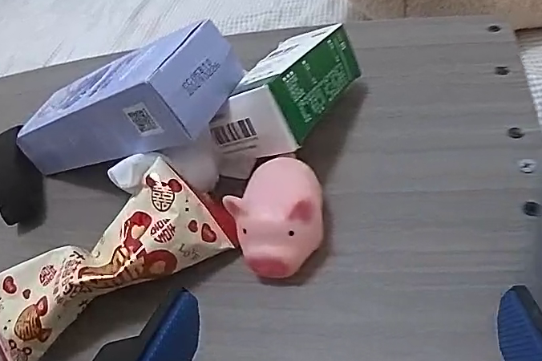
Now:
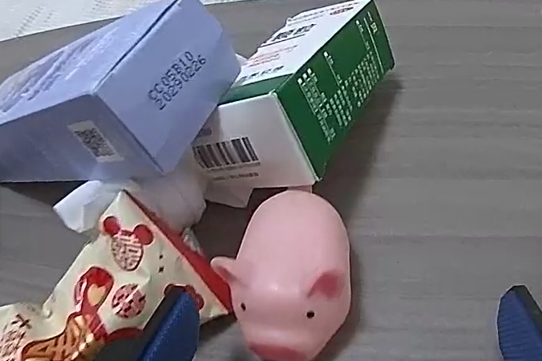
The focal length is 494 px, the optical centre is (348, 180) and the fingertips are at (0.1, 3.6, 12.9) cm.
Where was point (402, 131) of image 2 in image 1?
[367, 123]
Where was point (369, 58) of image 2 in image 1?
[338, 68]
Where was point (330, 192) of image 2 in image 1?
[309, 161]
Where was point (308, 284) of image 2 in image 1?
[289, 209]
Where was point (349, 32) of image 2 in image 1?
[323, 48]
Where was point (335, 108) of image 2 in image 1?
[311, 100]
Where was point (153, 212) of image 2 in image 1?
[181, 175]
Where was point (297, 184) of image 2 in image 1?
[284, 152]
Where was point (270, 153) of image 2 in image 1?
[265, 129]
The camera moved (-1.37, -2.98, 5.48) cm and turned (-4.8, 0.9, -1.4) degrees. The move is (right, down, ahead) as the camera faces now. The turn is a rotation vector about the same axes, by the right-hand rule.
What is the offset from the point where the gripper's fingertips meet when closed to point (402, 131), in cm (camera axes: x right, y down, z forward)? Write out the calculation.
In image 1: (367, 123)
Lens distortion: small
Corrected for the turn = (367, 123) rotated by (4.8, -0.9, 1.4) degrees = (361, 81)
Shift in y = 81 - 131 = -50 px
Pixels from centre = 81 - 180 = -99 px
Depth = (focal length * move down - pixels from centre * move ahead) / shift = (494 * (-2.98) - (-99) * 5.48) / (-50) = (-1472.12 - (-542.52)) / (-50) = -929.6 / (-50) = 18.6 cm
Right of the camera = (x - centre x) * depth / focal length = (402 - 348) * 18.6 / 494 = 2.0 cm
Down from the camera = (y - centre y) * depth / focal length = (131 - 180) * 18.6 / 494 = -1.8 cm
From the fingertips = (right, down, depth) - fingertips = (2.0, -1.8, 18.6) - (0.1, 3.6, 12.9) = (1.9, -5.4, 5.7) cm
Between the fingers? no
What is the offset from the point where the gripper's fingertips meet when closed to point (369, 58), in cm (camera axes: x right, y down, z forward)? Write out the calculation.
In image 1: (338, 68)
Lens distortion: small
Corrected for the turn = (338, 68) rotated by (4.8, -0.9, 1.4) degrees = (333, 23)
Shift in x = 333 - 369 = -36 px
Pixels from centre = 333 - 348 = -15 px
Depth = (focal length * move right - pixels from centre * move ahead) / shift = (494 * (-1.37) - (-15) * 5.48) / (-36) = (-676.78 - (-82.2)) / (-36) = -594.58 / (-36) = 16.5 cm
Right of the camera = (x - centre x) * depth / focal length = (369 - 348) * 16.5 / 494 = 0.7 cm
Down from the camera = (y - centre y) * depth / focal length = (58 - 180) * 16.5 / 494 = -4.1 cm
From the fingertips = (right, down, depth) - fingertips = (0.7, -4.1, 16.5) - (0.1, 3.6, 12.9) = (0.6, -7.7, 3.6) cm
Between the fingers? no
